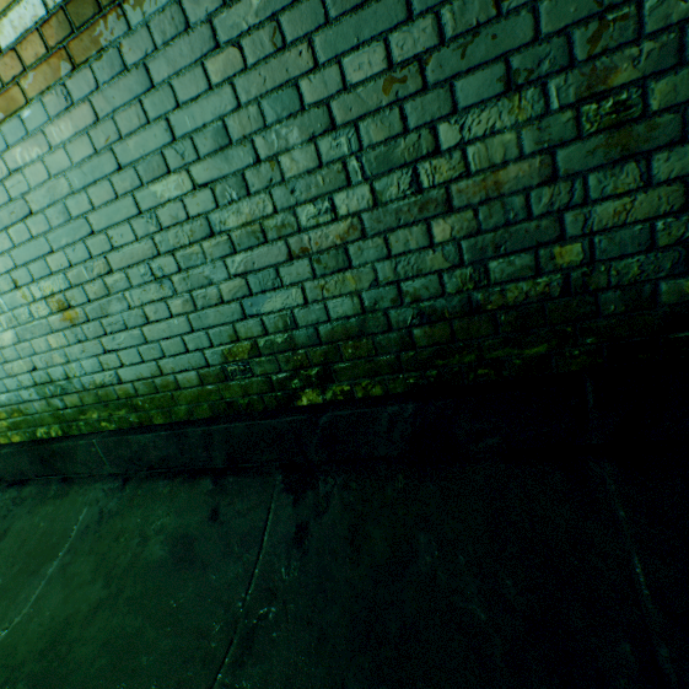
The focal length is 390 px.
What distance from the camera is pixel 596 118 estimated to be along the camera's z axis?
1.14 meters

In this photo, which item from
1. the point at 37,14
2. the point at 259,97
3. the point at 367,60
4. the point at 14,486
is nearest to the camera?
the point at 367,60

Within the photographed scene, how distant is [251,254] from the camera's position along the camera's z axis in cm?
163

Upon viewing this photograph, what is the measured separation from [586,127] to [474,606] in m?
1.44

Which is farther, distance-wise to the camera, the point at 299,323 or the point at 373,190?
the point at 299,323

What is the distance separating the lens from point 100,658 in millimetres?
1469

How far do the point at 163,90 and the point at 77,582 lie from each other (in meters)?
2.19

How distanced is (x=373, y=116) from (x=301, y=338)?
869mm

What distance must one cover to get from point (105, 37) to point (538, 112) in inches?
61.0

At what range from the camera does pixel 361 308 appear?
1567mm

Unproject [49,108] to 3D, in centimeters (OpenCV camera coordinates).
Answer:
(-123, -98, 166)

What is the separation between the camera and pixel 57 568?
6.39 ft

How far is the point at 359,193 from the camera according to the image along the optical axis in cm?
141

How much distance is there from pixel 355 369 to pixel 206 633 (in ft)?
3.72

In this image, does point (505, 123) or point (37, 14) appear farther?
point (37, 14)

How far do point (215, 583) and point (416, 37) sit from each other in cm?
204

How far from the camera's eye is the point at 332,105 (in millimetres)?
1330

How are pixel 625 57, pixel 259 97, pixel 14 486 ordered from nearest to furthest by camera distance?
pixel 625 57 < pixel 259 97 < pixel 14 486

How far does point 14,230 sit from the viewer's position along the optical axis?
1988 mm

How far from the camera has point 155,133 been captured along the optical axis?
1559 millimetres

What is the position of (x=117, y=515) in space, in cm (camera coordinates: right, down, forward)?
(-119, 90, 203)

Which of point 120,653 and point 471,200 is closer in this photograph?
point 471,200

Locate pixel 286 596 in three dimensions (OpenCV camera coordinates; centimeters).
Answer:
(-21, 91, 140)
